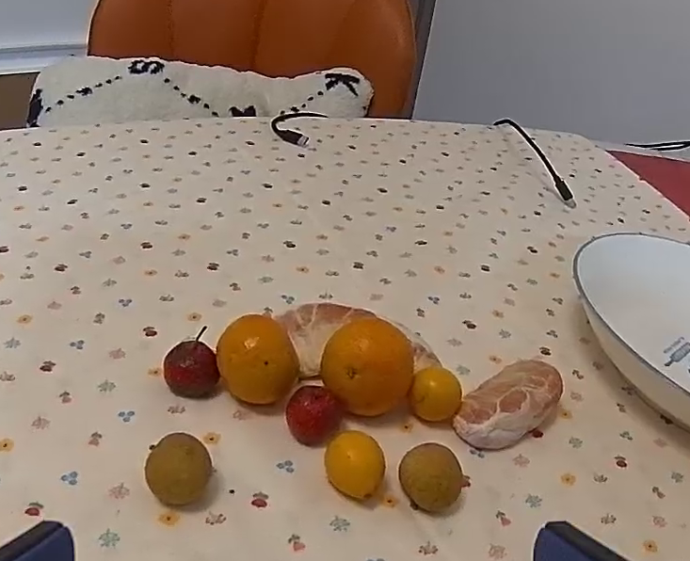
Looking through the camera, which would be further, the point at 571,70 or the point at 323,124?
the point at 571,70

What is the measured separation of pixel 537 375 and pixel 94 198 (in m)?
0.311

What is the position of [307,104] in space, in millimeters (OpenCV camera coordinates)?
(-50, -243, 941)

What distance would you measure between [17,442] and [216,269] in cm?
16.9

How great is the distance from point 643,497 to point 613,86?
1.221 meters

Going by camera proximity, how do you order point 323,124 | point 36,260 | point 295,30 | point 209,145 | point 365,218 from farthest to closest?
1. point 295,30
2. point 323,124
3. point 209,145
4. point 365,218
5. point 36,260

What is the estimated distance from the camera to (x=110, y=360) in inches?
12.61

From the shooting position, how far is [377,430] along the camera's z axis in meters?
0.310

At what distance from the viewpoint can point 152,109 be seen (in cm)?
89.4

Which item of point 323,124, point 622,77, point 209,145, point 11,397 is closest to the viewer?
point 11,397

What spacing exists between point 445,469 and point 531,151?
1.605 feet

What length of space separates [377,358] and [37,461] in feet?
0.495

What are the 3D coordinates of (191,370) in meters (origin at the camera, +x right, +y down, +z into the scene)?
(-0.067, 0.039, 0.301)

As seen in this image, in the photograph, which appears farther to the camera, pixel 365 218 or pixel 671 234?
pixel 671 234

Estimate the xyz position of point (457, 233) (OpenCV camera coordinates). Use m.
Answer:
(0.078, -0.033, 0.485)

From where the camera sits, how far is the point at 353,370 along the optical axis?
29.9 cm

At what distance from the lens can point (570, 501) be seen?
0.291 m

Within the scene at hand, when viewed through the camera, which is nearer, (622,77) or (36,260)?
(36,260)

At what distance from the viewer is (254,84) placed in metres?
0.957

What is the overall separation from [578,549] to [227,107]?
2.939ft

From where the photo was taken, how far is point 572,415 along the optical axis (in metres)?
0.344

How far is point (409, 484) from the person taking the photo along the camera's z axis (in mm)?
268

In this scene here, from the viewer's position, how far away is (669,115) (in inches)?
47.42
